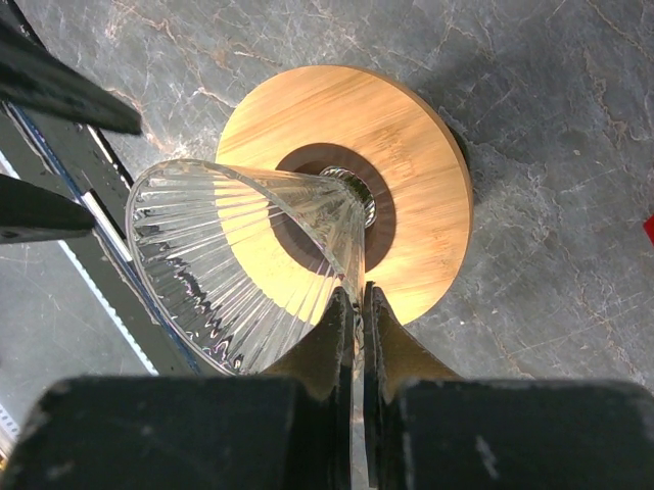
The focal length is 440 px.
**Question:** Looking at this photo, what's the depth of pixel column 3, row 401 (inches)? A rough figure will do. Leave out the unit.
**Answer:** 25

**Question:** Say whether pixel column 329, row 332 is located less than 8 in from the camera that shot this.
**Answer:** Yep

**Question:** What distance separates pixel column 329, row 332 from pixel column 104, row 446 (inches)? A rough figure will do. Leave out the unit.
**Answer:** 3

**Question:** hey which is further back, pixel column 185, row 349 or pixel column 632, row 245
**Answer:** pixel column 185, row 349

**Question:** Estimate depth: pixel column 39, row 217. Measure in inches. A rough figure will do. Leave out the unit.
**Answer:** 4

